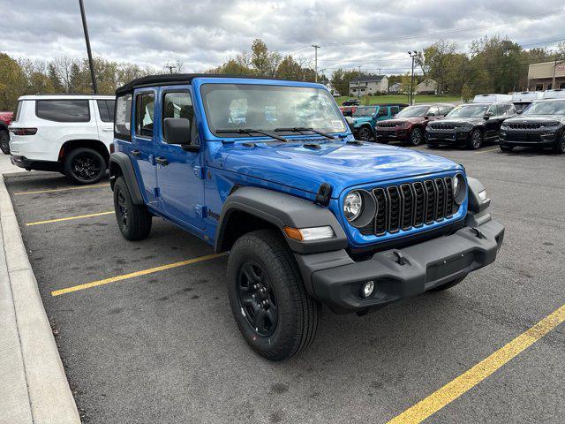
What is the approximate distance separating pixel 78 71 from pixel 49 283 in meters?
68.2

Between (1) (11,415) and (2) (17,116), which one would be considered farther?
(2) (17,116)

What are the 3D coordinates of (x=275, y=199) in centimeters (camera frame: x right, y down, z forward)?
(-4, -8, 259)

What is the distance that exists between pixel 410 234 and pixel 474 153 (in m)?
12.9

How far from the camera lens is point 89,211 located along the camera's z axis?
23.2 feet

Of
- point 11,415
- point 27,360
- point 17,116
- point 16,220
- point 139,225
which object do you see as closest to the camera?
point 11,415

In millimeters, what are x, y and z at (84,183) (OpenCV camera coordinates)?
(-4548, -658, 9469)

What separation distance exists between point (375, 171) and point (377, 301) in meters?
0.81

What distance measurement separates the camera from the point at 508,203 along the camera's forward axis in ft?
23.1

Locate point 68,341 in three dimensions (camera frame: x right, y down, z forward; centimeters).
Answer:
(-160, 97, 309)

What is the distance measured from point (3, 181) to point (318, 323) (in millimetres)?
10272

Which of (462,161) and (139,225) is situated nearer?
(139,225)

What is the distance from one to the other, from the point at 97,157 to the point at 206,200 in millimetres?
7042

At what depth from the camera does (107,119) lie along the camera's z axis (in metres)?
9.34

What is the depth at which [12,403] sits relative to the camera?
2.31 m

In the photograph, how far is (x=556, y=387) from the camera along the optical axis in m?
2.47

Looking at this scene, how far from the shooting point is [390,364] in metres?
2.76

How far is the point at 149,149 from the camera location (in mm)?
4312

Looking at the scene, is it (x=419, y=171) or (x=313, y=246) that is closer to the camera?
(x=313, y=246)

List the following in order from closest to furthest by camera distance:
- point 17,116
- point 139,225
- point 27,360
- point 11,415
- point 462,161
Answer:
1. point 11,415
2. point 27,360
3. point 139,225
4. point 17,116
5. point 462,161

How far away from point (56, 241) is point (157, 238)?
52.8 inches

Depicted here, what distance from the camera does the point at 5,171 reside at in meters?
11.5

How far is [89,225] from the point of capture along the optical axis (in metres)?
6.21
